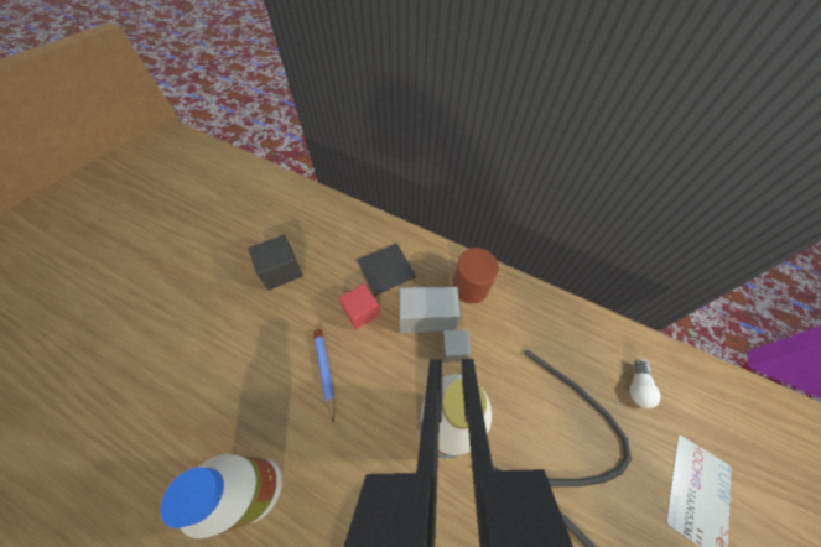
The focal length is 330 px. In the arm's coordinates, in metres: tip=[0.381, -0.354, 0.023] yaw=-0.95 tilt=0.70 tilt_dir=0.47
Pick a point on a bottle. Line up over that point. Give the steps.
Bottle: at (455, 416)
Going straight down, the gripper lands at: (433, 410)
Offset right in the image ~ 0.013 m
Offset up in the image ~ -0.008 m
Image right, in the arm's axes = (cos(yaw), sin(yaw)) = (cos(-0.95), sin(-0.95)) = (0.582, -0.813)
Image up, in the arm's axes = (-sin(yaw), cos(yaw)) = (0.813, 0.582)
Move = offset right * image right + offset up * image up = 0.013 * (0.582, -0.813) + (-0.008) * (0.813, 0.582) = (0.001, -0.015) m
New position = tip + move = (0.381, -0.354) + (0.001, -0.015) = (0.382, -0.369) m
Length of the move = sqrt(0.001**2 + (-0.015)**2) = 0.015 m
Lined up to begin with (within 0.02 m)? 0.015 < 0.02, so yes
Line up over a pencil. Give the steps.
Pencil: at (325, 371)
Going straight down, the gripper lands at: (433, 410)
Offset right in the image ~ -0.109 m
Offset up in the image ~ 0.052 m
Image right, in the arm's axes = (cos(yaw), sin(yaw)) = (cos(-0.95), sin(-0.95)) = (0.582, -0.813)
Image up, in the arm's axes = (-sin(yaw), cos(yaw)) = (0.813, 0.582)
Move = offset right * image right + offset up * image up = -0.109 * (0.582, -0.813) + 0.052 * (0.813, 0.582) = (-0.021, 0.119) m
New position = tip + move = (0.381, -0.354) + (-0.021, 0.119) = (0.360, -0.235) m
Length of the move = sqrt((-0.021)**2 + 0.119**2) = 0.121 m
Lined up to begin with (within 0.02 m)? 0.121 >= 0.02, so no
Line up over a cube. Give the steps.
Cube: at (359, 306)
Going straight down, the gripper lands at: (433, 410)
Offset right in the image ~ -0.078 m
Offset up in the image ~ 0.117 m
Image right, in the arm's axes = (cos(yaw), sin(yaw)) = (cos(-0.95), sin(-0.95)) = (0.582, -0.813)
Image up, in the arm's axes = (-sin(yaw), cos(yaw)) = (0.813, 0.582)
Move = offset right * image right + offset up * image up = -0.078 * (0.582, -0.813) + 0.117 * (0.813, 0.582) = (0.050, 0.132) m
New position = tip + move = (0.381, -0.354) + (0.050, 0.132) = (0.431, -0.222) m
Length of the move = sqrt(0.050**2 + 0.132**2) = 0.141 m
Lined up to begin with (within 0.02 m)? 0.141 >= 0.02, so no
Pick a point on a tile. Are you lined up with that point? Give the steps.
Tile: at (385, 269)
Going straight down, the gripper lands at: (433, 410)
Offset right in the image ~ -0.056 m
Offset up in the image ~ 0.184 m
Image right, in the arm's axes = (cos(yaw), sin(yaw)) = (cos(-0.95), sin(-0.95)) = (0.582, -0.813)
Image up, in the arm's axes = (-sin(yaw), cos(yaw)) = (0.813, 0.582)
Move = offset right * image right + offset up * image up = -0.056 * (0.582, -0.813) + 0.184 * (0.813, 0.582) = (0.117, 0.153) m
New position = tip + move = (0.381, -0.354) + (0.117, 0.153) = (0.498, -0.201) m
Length of the move = sqrt(0.117**2 + 0.153**2) = 0.193 m
Lined up (within 0.02 m)? 0.193 >= 0.02, so no
